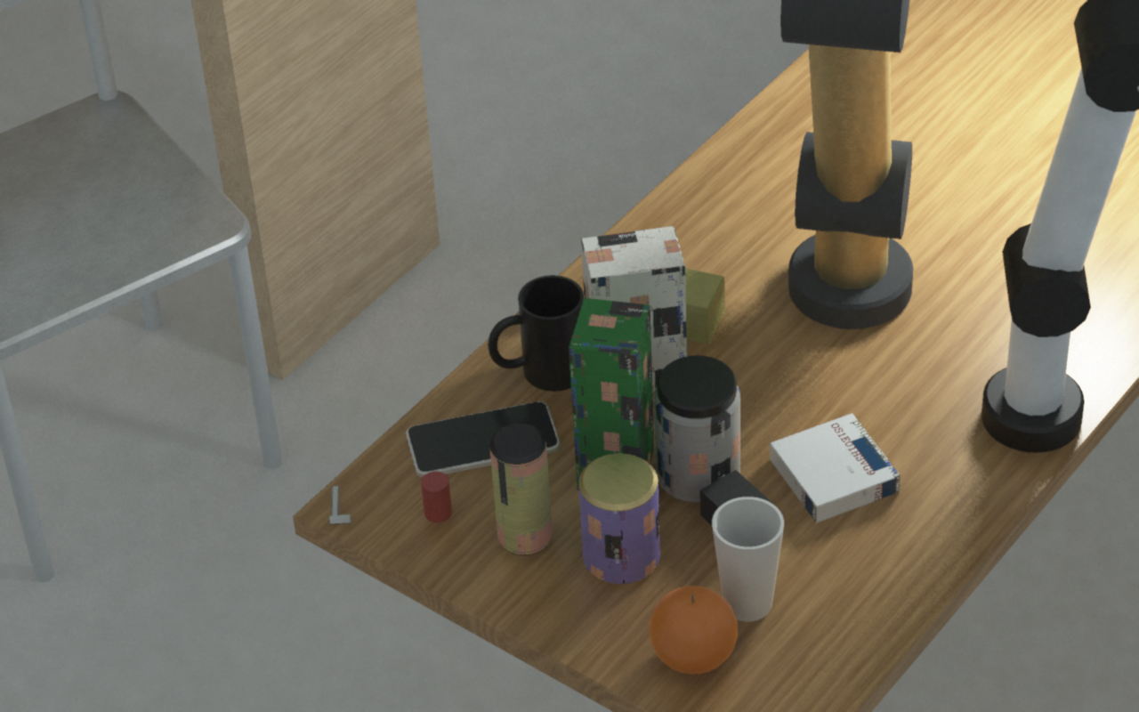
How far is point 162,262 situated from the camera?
3.70 meters

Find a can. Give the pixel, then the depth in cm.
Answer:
(619, 518), 251.2 cm

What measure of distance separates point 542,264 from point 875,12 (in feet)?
6.48

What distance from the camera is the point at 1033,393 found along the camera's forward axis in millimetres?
2652

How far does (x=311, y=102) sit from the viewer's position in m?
3.95

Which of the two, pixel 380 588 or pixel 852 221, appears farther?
pixel 380 588

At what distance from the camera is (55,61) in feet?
15.78

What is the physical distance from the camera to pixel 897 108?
309.0 centimetres

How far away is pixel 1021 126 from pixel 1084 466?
1.04 m

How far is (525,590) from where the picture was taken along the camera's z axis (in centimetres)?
258.0

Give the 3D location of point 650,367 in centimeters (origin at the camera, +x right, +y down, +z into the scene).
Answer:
(7.8, 1.1, 262.2)

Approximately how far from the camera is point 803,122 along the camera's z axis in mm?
3078

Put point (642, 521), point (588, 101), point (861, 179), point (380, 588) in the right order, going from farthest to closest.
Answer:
point (588, 101) > point (380, 588) > point (861, 179) > point (642, 521)

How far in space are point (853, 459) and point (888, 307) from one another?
22.6 cm

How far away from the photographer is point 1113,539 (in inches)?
152.42

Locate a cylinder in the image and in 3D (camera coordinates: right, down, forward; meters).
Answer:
(436, 497), at (-0.129, 0.137, 2.623)

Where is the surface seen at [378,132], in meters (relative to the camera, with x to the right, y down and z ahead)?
(-0.291, -0.341, 4.124)

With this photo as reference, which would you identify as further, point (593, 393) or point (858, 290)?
point (858, 290)

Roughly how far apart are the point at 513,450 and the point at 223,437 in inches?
64.64
